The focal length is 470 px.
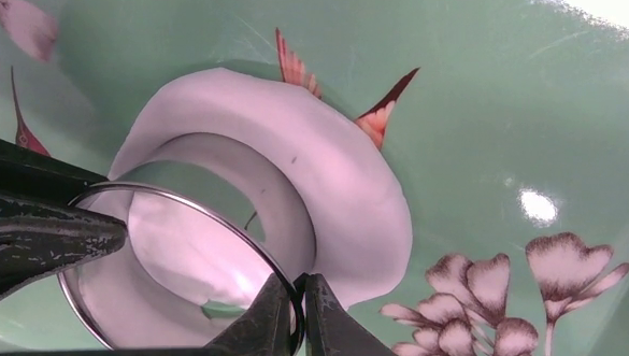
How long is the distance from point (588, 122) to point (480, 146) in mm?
28

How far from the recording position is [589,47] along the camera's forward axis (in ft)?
0.390

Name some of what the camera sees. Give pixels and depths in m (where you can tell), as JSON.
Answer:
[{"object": "metal ring cutter", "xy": [267, 204]}, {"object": "green tray", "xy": [530, 114], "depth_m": 0.129}]

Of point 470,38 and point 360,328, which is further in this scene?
point 470,38

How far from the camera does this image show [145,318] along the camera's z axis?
0.173m

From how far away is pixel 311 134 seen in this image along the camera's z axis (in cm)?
13.6

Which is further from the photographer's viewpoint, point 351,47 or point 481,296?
point 481,296

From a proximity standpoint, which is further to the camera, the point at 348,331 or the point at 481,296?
the point at 481,296

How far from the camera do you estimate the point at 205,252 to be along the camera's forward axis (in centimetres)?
17.3

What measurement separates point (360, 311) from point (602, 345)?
0.083 meters

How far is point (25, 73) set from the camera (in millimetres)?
160

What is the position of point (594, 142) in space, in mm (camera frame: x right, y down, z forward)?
(77, -10, 129)

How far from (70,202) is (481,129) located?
0.393 ft

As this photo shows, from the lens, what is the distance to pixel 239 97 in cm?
14.0

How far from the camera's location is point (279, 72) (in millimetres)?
140

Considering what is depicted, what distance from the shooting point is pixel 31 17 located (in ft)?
0.490

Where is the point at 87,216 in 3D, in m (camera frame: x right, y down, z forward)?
(-0.064, 0.011, 0.130)

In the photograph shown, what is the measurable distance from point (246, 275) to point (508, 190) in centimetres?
9.6
